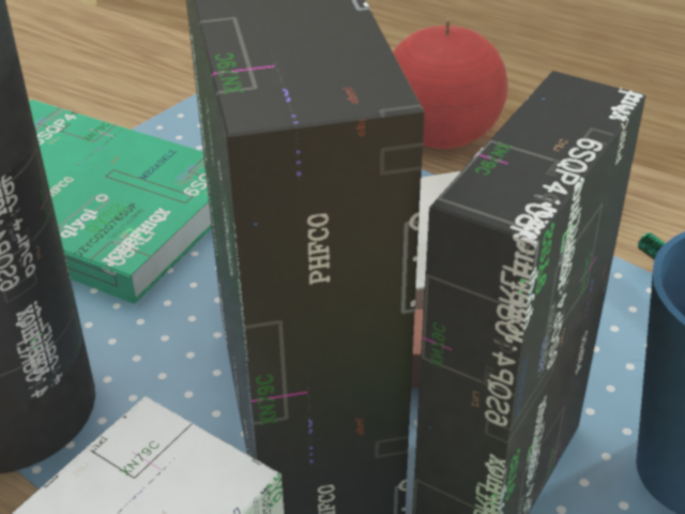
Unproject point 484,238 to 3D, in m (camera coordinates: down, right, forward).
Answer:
(-0.006, 0.045, 0.330)

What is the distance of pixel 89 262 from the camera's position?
571 mm

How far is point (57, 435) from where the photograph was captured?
0.49 meters

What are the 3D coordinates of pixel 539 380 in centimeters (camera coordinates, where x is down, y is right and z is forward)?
(4.6, 7.4, 39.1)

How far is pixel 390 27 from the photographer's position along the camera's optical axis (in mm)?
1066

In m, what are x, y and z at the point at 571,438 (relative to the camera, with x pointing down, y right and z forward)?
(0.085, 0.108, 0.493)

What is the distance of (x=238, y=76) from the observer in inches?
13.20

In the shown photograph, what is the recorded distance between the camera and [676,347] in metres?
0.41

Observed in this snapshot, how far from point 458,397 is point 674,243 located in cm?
12.1

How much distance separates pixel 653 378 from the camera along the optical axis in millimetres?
433

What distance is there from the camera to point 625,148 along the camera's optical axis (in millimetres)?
385

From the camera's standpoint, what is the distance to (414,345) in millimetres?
513

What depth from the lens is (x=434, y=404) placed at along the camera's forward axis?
15.31 inches

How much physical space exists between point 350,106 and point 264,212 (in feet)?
0.14

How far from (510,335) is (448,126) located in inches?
12.75
